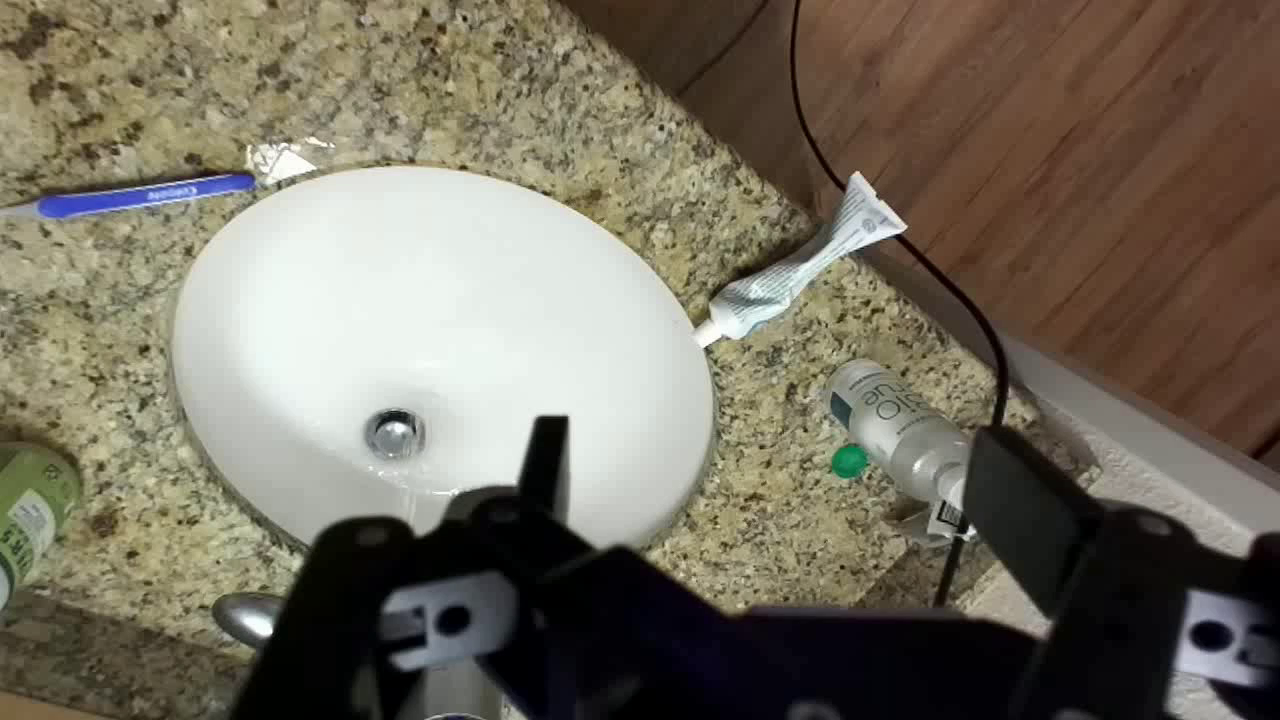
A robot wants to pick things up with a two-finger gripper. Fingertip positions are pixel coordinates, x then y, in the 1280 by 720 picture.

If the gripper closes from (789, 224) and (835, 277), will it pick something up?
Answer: Yes

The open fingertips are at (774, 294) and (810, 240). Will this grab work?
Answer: No

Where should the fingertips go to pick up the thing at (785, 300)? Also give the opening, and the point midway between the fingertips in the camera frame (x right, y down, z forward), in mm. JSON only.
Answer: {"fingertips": [[773, 245], [809, 289]], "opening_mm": 47, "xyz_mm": [111, -69, 533]}

